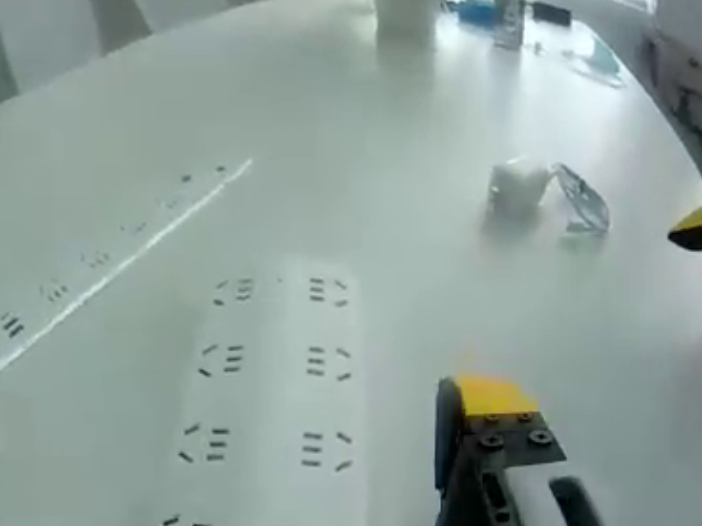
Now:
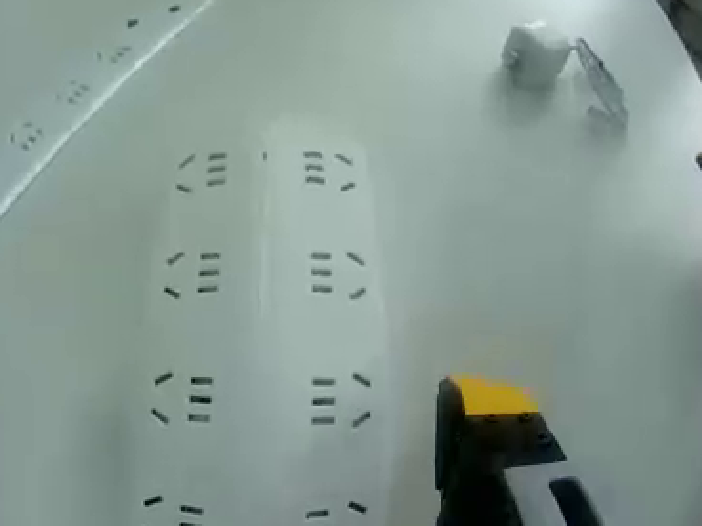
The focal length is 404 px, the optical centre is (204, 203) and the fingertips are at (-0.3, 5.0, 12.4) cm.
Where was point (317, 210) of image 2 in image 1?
[316, 319]
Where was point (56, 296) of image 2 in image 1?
[110, 377]
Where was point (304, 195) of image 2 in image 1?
[307, 308]
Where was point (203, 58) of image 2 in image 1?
[241, 209]
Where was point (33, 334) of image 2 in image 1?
[86, 404]
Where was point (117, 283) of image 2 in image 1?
[160, 370]
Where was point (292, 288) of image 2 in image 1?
[293, 370]
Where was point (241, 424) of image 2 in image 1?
[247, 462]
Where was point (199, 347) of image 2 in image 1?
[221, 409]
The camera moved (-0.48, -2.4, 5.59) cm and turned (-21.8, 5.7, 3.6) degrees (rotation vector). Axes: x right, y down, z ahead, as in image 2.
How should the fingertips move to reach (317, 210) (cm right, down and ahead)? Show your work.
Match in image 1: (316, 319)
Lens distortion: too large to triangulate
Depth by eye ≈ 15.2 cm
Right of the camera ≈ 4.4 cm
Down from the camera ≈ 0.3 cm
Offset = (right, down, depth) - fingertips = (4.4, 0.3, 15.2) - (-0.3, 5.0, 12.4) = (4.7, -4.7, 2.8) cm
Would the fingertips close on that exact spot? no
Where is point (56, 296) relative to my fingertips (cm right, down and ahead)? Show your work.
Match in image 1: (110, 377)
Lens distortion: too large to triangulate
Depth by eye ≈ 17.4 cm
Right of the camera ≈ -6.8 cm
Down from the camera ≈ 4.3 cm
Offset = (right, down, depth) - fingertips = (-6.8, 4.3, 17.4) - (-0.3, 5.0, 12.4) = (-6.5, -0.7, 5.0) cm
Would the fingertips close on that exact spot? no
